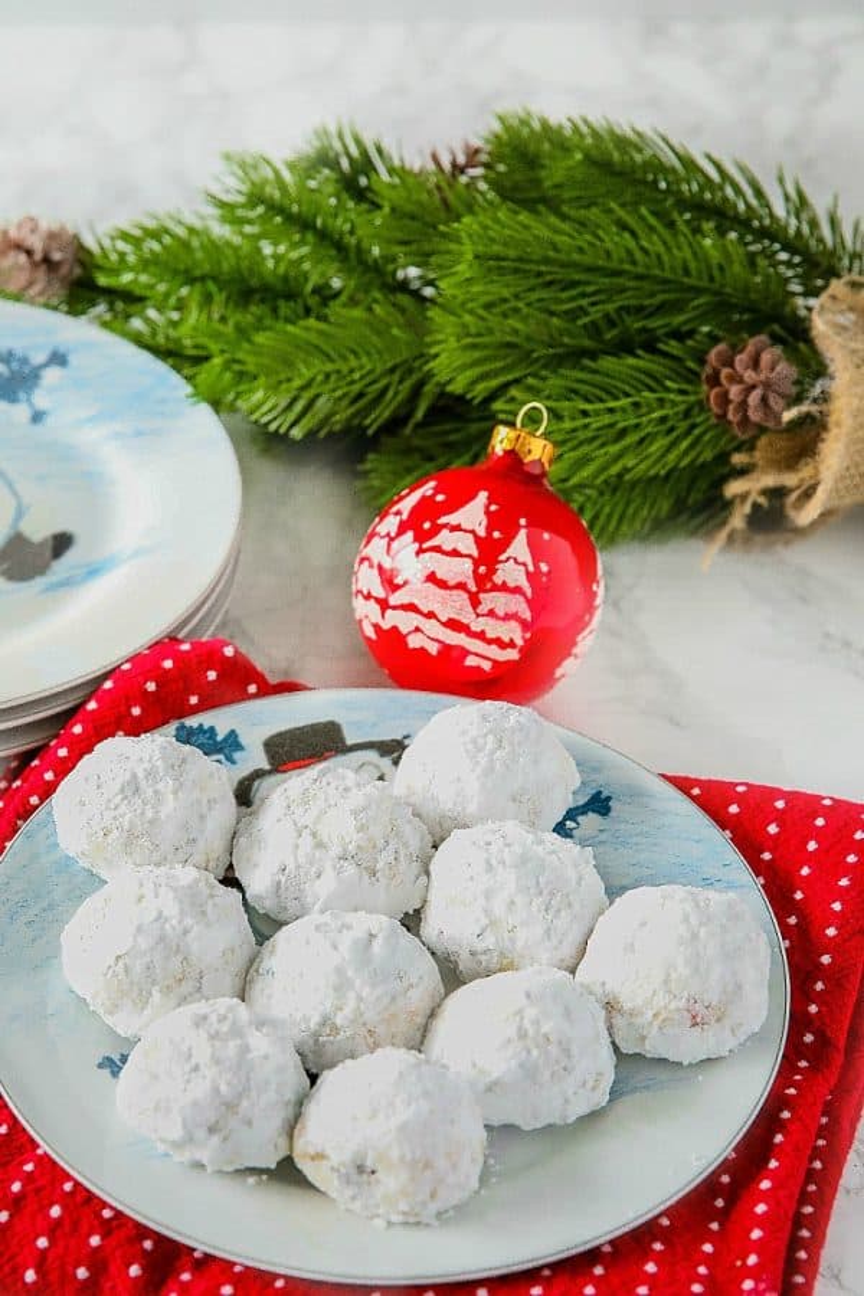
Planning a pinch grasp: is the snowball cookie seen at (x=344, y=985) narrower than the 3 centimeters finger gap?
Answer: No
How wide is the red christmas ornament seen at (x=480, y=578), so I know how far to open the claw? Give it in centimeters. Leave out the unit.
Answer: 6.5
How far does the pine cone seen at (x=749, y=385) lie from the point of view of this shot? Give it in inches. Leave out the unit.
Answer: 27.4
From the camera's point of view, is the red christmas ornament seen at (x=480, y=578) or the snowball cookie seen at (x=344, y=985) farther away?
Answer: red christmas ornament
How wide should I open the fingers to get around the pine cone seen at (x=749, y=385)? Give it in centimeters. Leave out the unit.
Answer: 2.8
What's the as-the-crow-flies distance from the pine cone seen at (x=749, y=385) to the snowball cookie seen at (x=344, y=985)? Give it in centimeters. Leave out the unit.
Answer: 26.1
